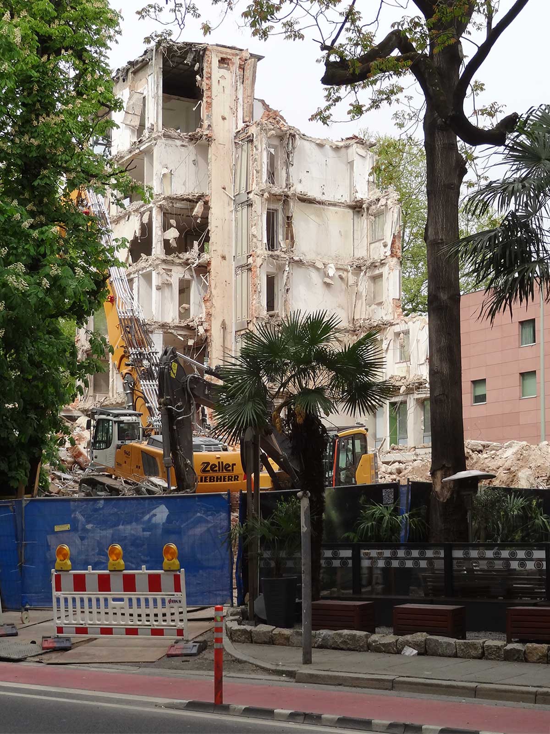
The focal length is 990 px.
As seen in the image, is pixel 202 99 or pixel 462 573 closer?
pixel 462 573

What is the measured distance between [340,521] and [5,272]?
24.3 feet

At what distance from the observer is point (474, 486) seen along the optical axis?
15375 millimetres

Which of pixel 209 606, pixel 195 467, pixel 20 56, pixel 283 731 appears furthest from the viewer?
pixel 195 467

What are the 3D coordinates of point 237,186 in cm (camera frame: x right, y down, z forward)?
(-207, -986, 5425)

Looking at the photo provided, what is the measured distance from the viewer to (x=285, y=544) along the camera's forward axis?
14391 millimetres

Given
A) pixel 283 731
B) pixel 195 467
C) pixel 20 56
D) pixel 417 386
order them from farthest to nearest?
pixel 417 386 > pixel 195 467 > pixel 20 56 > pixel 283 731

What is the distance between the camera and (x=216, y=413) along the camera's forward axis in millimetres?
14320

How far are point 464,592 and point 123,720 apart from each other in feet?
19.4

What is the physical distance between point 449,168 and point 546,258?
340 centimetres

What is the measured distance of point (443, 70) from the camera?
1650cm

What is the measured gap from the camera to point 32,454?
21219mm

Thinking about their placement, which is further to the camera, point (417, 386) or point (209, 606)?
point (417, 386)

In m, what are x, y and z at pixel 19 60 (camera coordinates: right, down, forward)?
(-4.98, -5.96, 19.31)

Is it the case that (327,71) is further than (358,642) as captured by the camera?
Yes

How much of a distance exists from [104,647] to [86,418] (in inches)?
1559

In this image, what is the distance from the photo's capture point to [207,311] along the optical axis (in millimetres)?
53031

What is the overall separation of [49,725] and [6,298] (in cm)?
1043

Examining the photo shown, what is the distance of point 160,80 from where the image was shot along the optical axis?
54344 millimetres

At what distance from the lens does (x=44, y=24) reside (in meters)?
20.1

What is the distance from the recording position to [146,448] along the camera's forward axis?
29703 mm

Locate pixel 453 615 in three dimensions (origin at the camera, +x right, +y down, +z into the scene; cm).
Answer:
(216, 302, 1204)

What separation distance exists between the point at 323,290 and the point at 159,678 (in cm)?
4439
